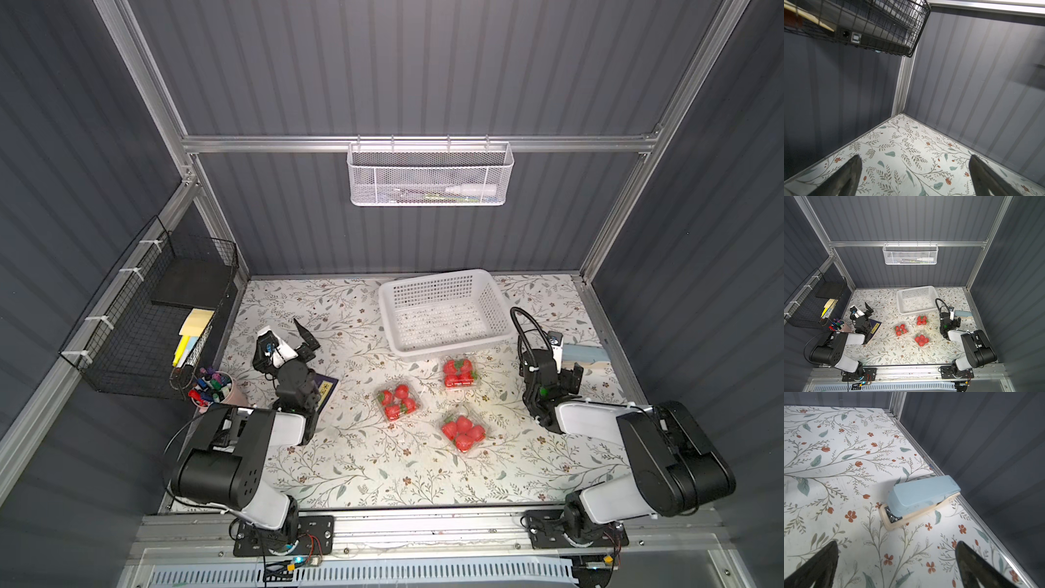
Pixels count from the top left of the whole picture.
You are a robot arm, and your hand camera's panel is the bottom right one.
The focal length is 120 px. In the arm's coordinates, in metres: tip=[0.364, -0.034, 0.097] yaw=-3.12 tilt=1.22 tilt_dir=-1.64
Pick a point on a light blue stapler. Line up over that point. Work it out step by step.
Light blue stapler: pixel (920, 495)
Going straight down, the gripper lands at: (882, 567)
Gap right in the picture ≈ 0.037 m
Gap up in the picture ≈ 0.070 m
Picture right, in the arm's axes = (cos(yaw), sin(yaw)) = (cos(-3.12), sin(-3.12)) = (-1.000, -0.022)
Picture up, in the arm's axes = (-sin(yaw), cos(yaw)) = (0.022, -1.000)
Move = gap right * picture right + gap up * picture up = 0.037 * (-1.000, -0.022) + 0.070 * (0.022, -1.000) = (-0.035, -0.071) m
New position = tip + move = (0.364, -0.034) + (-0.035, -0.071) = (0.329, -0.105) m
Length of the move = sqrt((-0.035)^2 + (-0.071)^2) = 0.079 m
Lined up before moving (within 0.02 m)? 0.079 >= 0.02, so no
